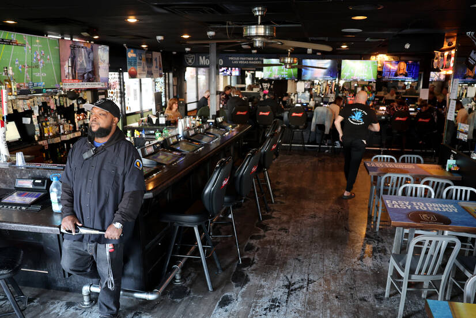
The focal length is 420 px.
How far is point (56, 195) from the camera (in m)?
3.146
